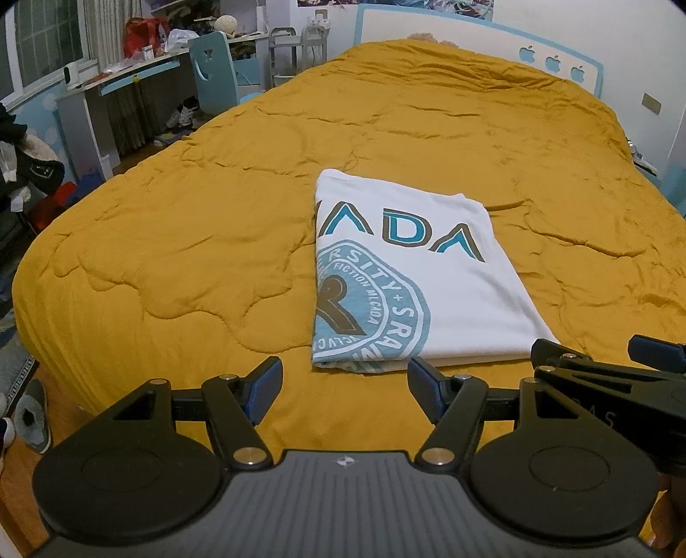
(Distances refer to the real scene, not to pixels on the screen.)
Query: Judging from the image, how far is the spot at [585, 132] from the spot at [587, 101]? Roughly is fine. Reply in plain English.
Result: About 42 centimeters apart.
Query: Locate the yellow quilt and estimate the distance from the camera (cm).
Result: [193, 240], 37 centimeters
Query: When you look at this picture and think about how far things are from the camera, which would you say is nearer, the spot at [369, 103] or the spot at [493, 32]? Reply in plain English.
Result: The spot at [369, 103] sits closer.
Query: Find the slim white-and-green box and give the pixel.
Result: This image doesn't seem to have a slim white-and-green box in it.
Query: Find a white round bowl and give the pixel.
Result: I don't see any white round bowl in this image.
